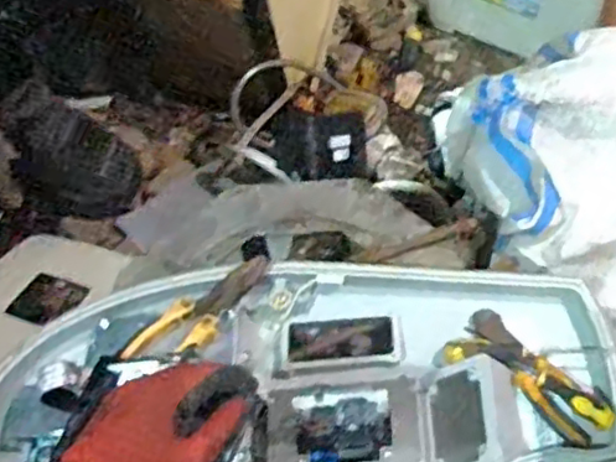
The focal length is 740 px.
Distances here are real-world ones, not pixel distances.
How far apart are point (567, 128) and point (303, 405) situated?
0.450 m

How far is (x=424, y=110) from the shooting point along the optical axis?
4.731ft

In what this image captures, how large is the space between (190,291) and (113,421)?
0.249 metres

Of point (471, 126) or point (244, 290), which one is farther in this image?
point (471, 126)

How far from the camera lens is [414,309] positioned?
804 millimetres

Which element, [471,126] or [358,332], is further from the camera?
[471,126]

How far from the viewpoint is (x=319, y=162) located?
119.4 cm

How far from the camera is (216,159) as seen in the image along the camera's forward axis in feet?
4.641

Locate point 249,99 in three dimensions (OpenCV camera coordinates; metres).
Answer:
(-0.102, -0.247, 1.437)

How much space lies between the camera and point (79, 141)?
1.395 metres

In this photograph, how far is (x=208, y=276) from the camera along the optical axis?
0.804 meters

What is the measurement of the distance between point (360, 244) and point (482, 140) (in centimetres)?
20.4

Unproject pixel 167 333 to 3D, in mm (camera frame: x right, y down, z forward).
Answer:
(-130, 99, 769)

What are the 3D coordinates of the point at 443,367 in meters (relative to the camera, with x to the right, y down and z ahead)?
(0.136, 0.137, 0.737)

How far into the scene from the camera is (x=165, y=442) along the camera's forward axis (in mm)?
540

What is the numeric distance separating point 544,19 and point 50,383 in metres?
1.104

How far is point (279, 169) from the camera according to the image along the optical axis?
125.2 cm

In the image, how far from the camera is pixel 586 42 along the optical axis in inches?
35.92

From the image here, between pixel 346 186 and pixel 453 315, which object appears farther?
pixel 346 186

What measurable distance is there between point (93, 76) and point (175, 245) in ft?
2.292

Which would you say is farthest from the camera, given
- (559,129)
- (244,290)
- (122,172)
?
(122,172)

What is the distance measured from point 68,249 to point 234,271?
0.609 m

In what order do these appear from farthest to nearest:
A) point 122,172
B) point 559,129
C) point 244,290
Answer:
1. point 122,172
2. point 559,129
3. point 244,290
